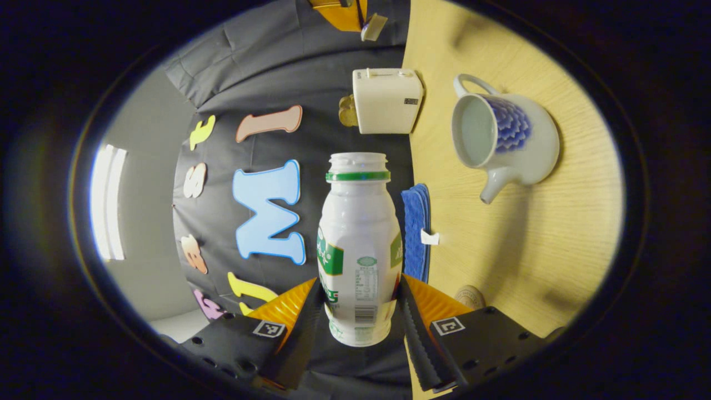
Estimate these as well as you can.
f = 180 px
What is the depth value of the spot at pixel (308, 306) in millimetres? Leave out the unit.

90

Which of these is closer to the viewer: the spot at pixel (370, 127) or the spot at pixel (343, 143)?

spot at pixel (370, 127)

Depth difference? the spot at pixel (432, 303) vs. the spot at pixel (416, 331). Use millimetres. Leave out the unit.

25

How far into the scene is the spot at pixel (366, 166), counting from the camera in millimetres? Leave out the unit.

94

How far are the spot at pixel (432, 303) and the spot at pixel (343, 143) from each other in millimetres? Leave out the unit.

544

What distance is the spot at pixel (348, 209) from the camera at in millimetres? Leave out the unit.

94

